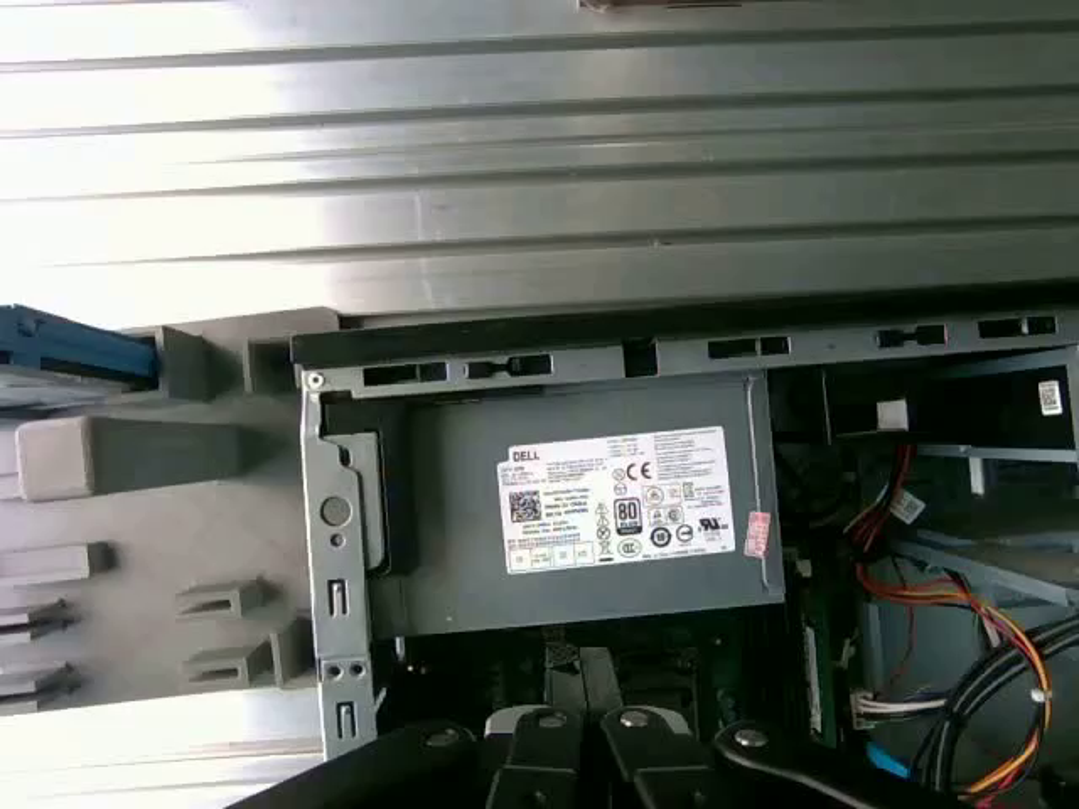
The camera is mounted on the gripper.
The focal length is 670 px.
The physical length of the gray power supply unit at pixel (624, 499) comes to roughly 12 centimetres.
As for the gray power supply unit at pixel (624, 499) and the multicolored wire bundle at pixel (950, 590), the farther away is the multicolored wire bundle.
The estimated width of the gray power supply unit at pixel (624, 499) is 8 centimetres.
